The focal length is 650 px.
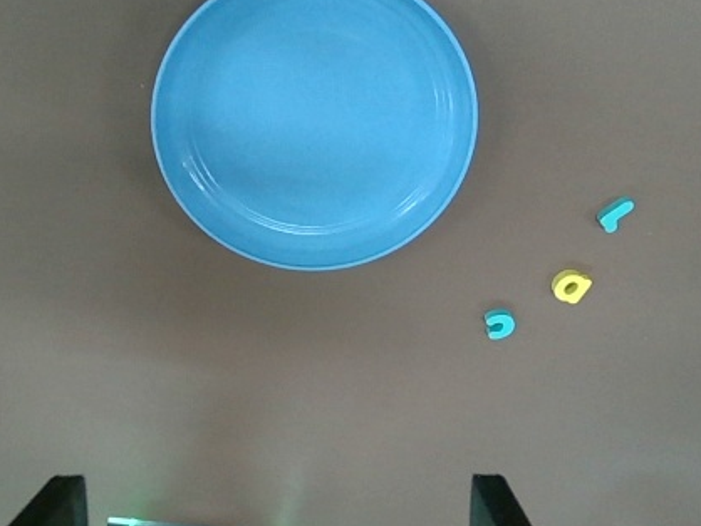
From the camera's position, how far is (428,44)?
0.39 meters

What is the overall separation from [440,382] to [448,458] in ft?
0.32

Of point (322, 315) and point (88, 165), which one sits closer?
point (88, 165)

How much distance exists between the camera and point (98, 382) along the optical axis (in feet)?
1.71

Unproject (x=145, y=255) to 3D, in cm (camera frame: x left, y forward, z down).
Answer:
(14.7, 45.8, -0.6)

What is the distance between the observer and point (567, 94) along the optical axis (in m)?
0.42

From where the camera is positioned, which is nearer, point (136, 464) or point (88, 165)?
point (88, 165)

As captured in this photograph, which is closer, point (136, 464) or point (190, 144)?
point (190, 144)

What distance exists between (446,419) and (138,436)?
270 millimetres

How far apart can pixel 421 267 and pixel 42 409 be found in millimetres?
335

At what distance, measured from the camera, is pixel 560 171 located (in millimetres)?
451

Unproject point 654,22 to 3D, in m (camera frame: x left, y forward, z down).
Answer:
(-0.186, 0.399, -0.148)

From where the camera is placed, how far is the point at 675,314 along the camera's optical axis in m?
0.53

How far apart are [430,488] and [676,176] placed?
0.36 metres

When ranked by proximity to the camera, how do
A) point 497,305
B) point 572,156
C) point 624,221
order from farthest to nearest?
point 497,305 → point 624,221 → point 572,156

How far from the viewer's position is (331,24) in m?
0.38

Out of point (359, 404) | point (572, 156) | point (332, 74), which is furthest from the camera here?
point (359, 404)

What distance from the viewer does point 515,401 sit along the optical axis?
1.883 ft

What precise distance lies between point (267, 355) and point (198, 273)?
0.09 meters

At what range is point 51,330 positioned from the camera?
0.49m

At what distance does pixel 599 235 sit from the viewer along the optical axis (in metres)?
0.48

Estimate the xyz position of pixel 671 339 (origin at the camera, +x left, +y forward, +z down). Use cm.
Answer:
(-26.5, 54.8, 6.3)

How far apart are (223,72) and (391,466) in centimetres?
39.3
